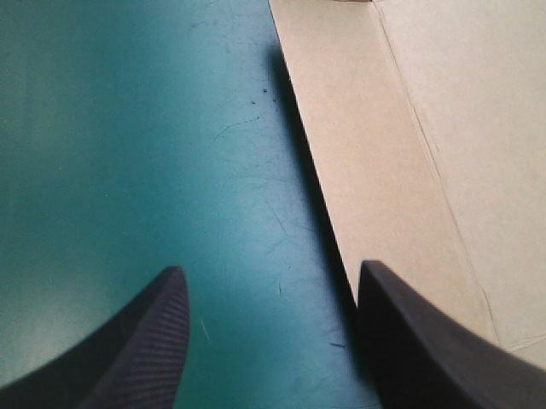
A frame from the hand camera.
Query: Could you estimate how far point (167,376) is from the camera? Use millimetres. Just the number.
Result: 98
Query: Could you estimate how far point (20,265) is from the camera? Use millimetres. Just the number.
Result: 280
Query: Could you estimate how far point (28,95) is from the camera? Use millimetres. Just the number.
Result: 312
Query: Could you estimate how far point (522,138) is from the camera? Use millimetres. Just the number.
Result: 324
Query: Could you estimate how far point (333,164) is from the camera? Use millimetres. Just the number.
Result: 309
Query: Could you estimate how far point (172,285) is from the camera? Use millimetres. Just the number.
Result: 103
